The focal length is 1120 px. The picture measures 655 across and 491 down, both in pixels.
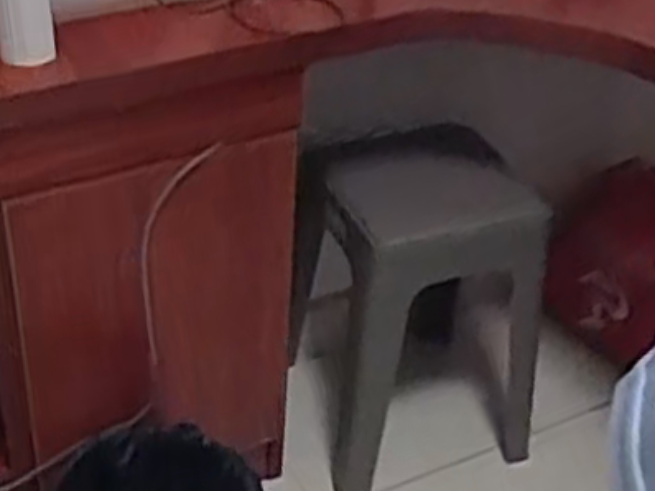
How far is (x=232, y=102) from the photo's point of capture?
1301 millimetres

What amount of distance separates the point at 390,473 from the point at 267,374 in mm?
308

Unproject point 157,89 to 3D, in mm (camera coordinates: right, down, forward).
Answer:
(-191, -175, 1250)

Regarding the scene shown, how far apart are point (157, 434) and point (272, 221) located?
32.9 cm

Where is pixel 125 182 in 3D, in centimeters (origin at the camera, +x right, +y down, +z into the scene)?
(-23.7, -7.4, 130.6)

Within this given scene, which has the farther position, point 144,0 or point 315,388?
point 315,388

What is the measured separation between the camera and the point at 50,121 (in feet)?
3.84

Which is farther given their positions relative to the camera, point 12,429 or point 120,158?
point 12,429

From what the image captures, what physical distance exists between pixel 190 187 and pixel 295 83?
0.587ft

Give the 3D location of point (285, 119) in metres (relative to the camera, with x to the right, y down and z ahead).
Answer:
(-0.053, -0.156, 1.396)

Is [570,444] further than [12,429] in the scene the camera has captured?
Yes

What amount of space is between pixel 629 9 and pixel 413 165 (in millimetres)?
407

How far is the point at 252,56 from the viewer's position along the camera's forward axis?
1290 mm

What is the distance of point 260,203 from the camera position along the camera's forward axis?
146.1 centimetres

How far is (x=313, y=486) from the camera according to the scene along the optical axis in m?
1.78

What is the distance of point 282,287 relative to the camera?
5.262 ft

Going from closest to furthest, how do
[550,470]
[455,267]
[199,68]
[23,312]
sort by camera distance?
[199,68] < [23,312] < [455,267] < [550,470]

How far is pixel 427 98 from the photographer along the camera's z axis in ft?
5.85

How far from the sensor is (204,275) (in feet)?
4.84

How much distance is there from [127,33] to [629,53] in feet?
1.86

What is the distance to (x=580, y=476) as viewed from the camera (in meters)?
1.87

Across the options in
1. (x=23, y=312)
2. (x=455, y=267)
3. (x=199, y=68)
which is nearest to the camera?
(x=199, y=68)

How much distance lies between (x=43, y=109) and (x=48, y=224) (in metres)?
0.18
